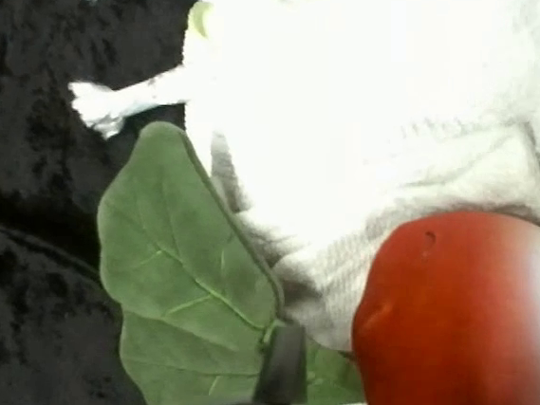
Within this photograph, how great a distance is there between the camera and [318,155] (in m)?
0.245

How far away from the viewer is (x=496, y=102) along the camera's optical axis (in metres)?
0.206

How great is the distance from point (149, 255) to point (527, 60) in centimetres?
13.4

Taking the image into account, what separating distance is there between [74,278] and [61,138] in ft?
0.207

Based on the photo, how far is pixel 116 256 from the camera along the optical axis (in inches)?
9.56

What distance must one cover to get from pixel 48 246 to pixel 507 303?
22.9cm

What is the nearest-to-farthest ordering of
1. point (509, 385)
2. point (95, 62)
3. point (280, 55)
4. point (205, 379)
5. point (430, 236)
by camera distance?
point (509, 385), point (430, 236), point (205, 379), point (280, 55), point (95, 62)

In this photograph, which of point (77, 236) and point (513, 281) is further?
point (77, 236)

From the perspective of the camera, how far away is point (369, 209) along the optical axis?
23.2cm

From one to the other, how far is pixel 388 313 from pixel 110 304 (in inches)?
6.85

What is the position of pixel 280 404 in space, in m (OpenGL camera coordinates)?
(0.002, -0.036, -0.123)

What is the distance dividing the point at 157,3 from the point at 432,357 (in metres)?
0.205

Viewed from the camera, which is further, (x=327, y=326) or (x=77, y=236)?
(x=77, y=236)

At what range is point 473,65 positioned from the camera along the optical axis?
211mm

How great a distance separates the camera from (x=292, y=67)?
0.253 meters

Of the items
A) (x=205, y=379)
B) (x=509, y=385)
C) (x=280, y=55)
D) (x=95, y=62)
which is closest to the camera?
(x=509, y=385)

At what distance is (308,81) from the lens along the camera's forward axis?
0.817 ft

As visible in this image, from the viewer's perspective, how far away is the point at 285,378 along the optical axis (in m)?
0.129

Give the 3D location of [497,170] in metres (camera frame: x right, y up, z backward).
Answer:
(0.068, 0.010, -0.203)

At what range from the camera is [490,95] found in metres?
0.207

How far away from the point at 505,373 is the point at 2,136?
0.262 m

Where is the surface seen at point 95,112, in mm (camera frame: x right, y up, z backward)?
(-72, 37, -309)

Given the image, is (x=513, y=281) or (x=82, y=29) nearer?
(x=513, y=281)
